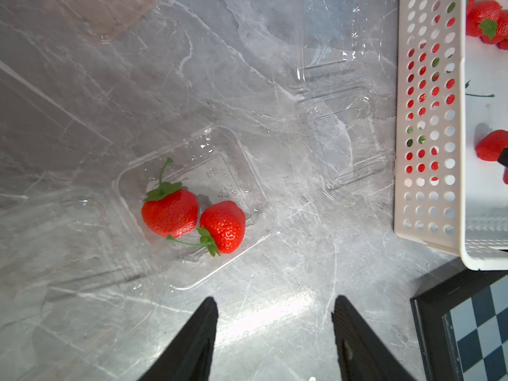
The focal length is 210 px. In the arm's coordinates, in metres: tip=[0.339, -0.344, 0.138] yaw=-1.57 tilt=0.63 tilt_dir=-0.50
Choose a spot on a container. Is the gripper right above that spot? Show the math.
Container: at (223, 170)
Spot straight below the gripper: (238, 251)
Offset right in the image ≈ -0.015 m
Offset up in the image ≈ 0.074 m
Image right, in the arm's axes = (cos(yaw), sin(yaw)) = (cos(-1.57), sin(-1.57)) = (0.001, -1.000)
Image up, in the arm's axes = (-sin(yaw), cos(yaw)) = (1.000, 0.001)
Move = offset right × image right + offset up × image up = -0.015 × (0.001, -1.000) + 0.074 × (1.000, 0.001) = (0.074, 0.015) m
Target = tip + move = (0.339, -0.344) + (0.074, 0.015) = (0.413, -0.329) m
Distance to move = √(0.074² + 0.015²) = 0.076 m
Lined up (within 0.02 m)? 0.076 ≥ 0.02, so no
